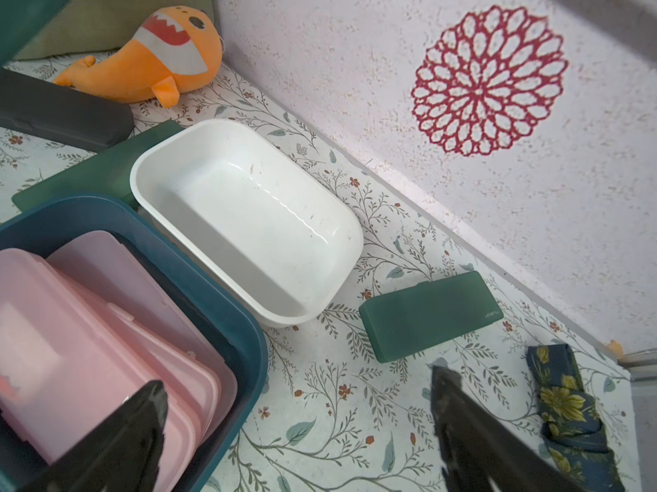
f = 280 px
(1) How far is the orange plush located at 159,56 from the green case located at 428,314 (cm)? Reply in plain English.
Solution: approx 48.3 centimetres
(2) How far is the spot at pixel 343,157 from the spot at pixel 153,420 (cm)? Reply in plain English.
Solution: approx 45.3 centimetres
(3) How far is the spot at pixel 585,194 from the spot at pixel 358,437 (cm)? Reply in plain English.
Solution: approx 41.6 centimetres
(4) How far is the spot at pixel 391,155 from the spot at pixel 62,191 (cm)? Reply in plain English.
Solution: approx 47.1 centimetres
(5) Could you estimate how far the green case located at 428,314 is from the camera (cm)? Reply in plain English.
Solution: I'd estimate 36.6 centimetres.
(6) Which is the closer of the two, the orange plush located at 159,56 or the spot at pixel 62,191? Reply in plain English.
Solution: Going with the spot at pixel 62,191.
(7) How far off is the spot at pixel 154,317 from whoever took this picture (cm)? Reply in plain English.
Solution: About 24.4 centimetres from the camera.
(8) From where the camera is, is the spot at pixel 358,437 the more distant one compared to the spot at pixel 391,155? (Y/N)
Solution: N
